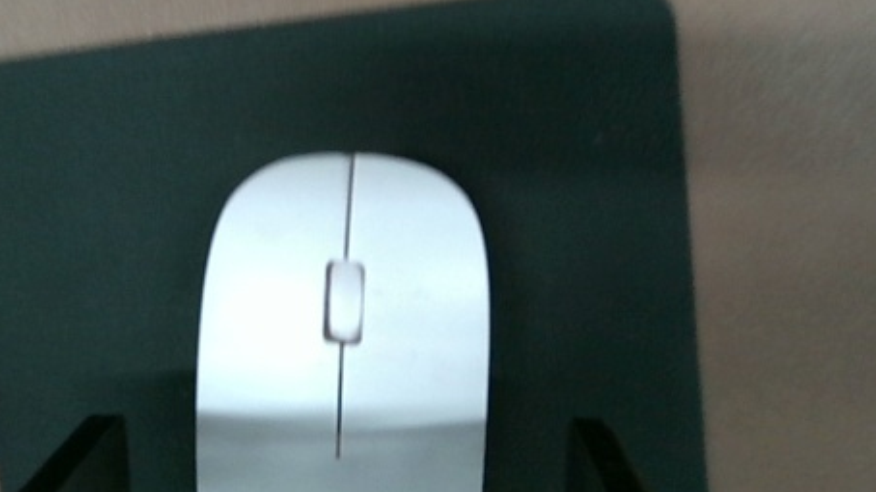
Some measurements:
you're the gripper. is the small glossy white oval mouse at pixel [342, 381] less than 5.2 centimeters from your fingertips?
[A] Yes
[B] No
[A] Yes
